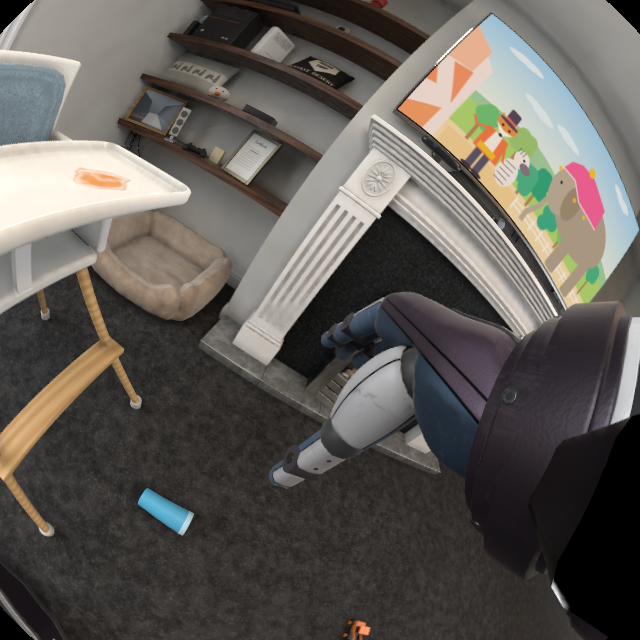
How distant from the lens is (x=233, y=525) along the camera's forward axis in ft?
1.96

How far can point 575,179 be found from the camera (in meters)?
0.65

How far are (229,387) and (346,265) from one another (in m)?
0.70

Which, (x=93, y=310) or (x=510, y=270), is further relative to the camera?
(x=510, y=270)

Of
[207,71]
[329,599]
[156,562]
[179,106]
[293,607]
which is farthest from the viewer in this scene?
[179,106]

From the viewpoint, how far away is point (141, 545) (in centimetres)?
38.1

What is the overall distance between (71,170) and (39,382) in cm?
75.6

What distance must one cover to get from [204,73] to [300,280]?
4.533 ft

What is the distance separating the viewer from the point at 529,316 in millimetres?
967

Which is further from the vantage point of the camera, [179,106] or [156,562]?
[179,106]

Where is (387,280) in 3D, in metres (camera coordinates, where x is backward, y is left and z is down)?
(-1.027, -0.276, -0.162)

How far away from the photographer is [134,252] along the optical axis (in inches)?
42.84

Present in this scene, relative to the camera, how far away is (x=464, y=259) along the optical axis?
892 millimetres

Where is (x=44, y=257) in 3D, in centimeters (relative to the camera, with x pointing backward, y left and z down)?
(-24.3, 45.7, -10.4)

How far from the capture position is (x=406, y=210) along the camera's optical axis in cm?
84.6

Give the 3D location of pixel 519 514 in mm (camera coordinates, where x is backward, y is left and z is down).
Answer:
(-23, -30, 29)

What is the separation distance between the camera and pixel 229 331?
1.21 meters

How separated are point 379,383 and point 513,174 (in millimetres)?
1202

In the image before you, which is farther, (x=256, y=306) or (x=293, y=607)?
(x=256, y=306)

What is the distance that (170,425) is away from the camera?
732 millimetres

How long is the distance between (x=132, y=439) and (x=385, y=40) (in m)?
2.17

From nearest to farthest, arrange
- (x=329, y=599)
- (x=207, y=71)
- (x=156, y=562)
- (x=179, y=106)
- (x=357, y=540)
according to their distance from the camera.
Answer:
(x=156, y=562)
(x=329, y=599)
(x=357, y=540)
(x=207, y=71)
(x=179, y=106)

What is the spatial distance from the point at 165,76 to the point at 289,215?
133.8 cm
